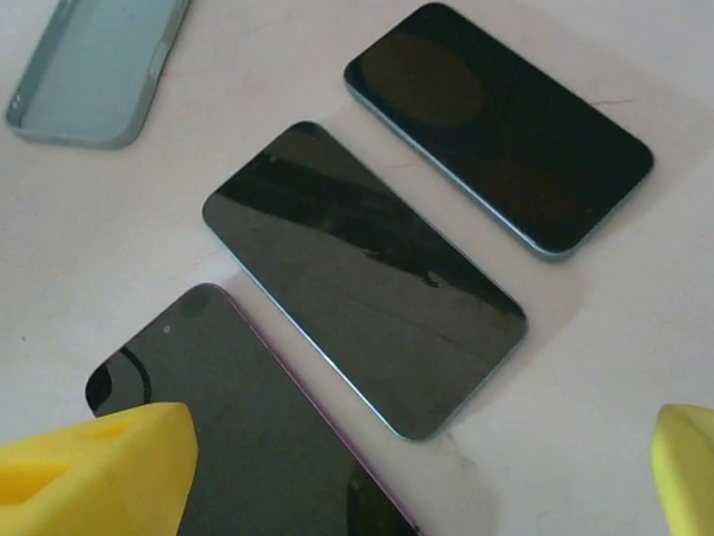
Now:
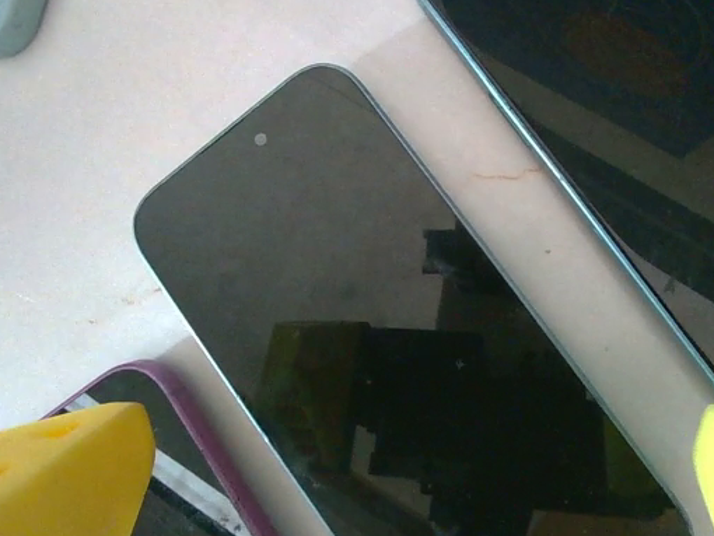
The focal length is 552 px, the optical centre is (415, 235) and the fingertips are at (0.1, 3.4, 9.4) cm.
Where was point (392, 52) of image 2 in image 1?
[339, 116]
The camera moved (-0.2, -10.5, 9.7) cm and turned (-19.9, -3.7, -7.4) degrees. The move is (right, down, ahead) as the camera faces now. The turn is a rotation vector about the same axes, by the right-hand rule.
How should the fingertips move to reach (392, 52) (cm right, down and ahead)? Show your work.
Match in image 1: (339, 116)
Lens distortion: small
Corrected for the turn = (339, 116) rotated by (19.9, 3.7, 7.4) degrees = (398, -117)
Parallax in y = -117 − 52 = -169 px
Pixels from centre = -117 − 235 = -352 px
Depth = (focal length × move down − pixels from centre × move ahead) / parallax = (552 × (-10.5) − (-352) × 9.7) / (-169) = (-5796 − (-3414.4)) / (-169) = -2381.6 / (-169) = 14.1 cm
Right of the camera = (x − centre x) × depth / focal length = (392 − 415) × 14.1 / 552 = -0.6 cm
Down from the camera = (y − centre y) × depth / focal length = (52 − 235) × 14.1 / 552 = -4.7 cm
Offset = (right, down, depth) − fingertips = (-0.6, -4.7, 14.1) − (0.1, 3.4, 9.4) = (-0.7, -8.1, 4.7) cm
Between the fingers? no
